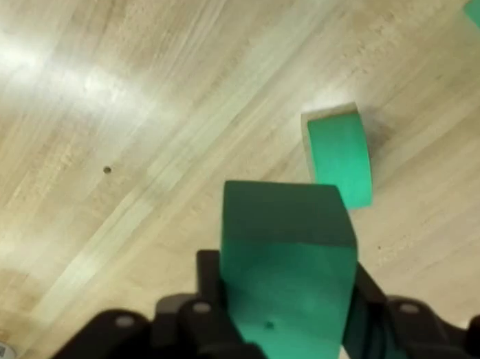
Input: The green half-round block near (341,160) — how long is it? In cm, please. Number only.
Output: 7.4
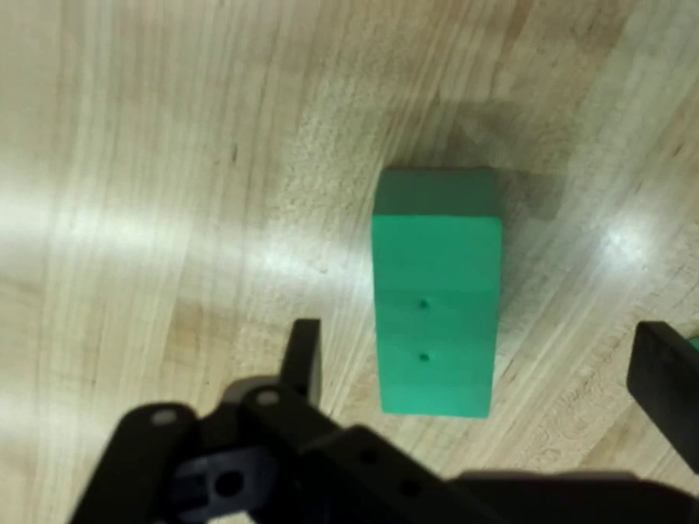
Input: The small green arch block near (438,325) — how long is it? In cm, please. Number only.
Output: 8.2
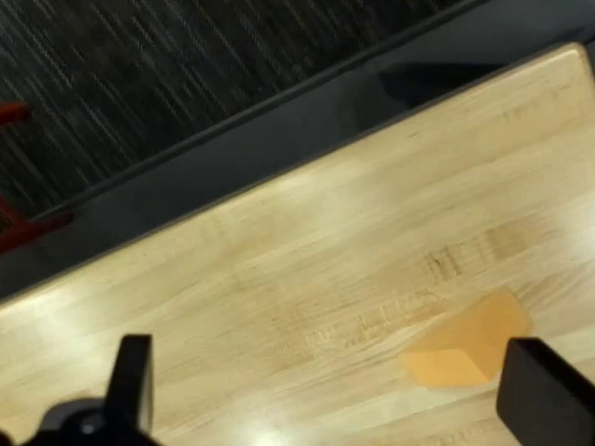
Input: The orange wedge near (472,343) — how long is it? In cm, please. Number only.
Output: 10.1
